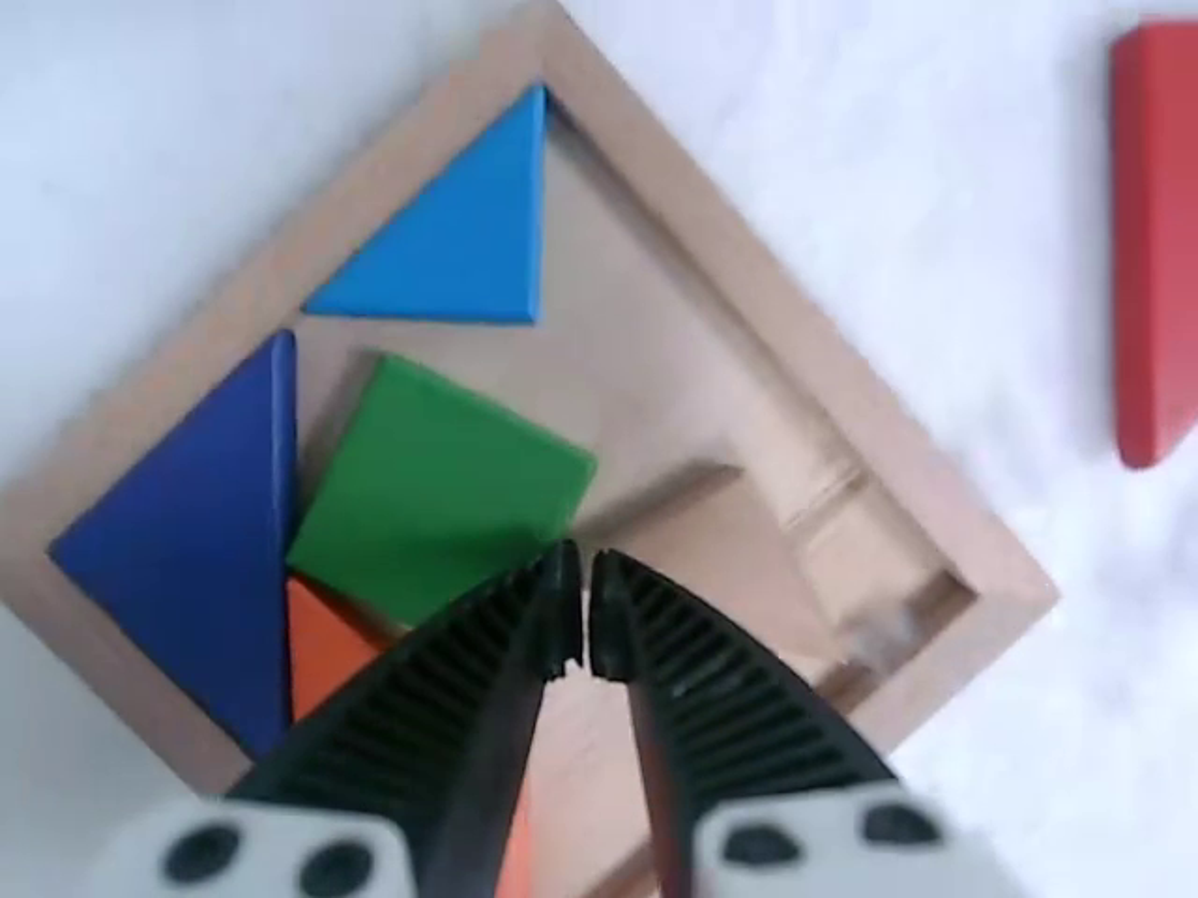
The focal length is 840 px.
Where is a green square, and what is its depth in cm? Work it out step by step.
Pixel: (446, 491)
Edge pixels: (388, 616), (493, 405)
Size in the image = √((493 - 388)² + (616 - 405)²) = 236 px
True size ≈ 3.7 cm
Depth = focal length · true size / size in the image = 840 · 3.7 / 236 = 13.2 cm
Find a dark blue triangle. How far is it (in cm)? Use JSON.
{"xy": [180, 547], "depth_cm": 12.7}
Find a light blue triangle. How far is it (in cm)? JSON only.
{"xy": [455, 257], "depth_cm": 12.6}
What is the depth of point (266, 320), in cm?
12.6
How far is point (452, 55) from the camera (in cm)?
12.6
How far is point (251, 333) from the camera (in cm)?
12.6
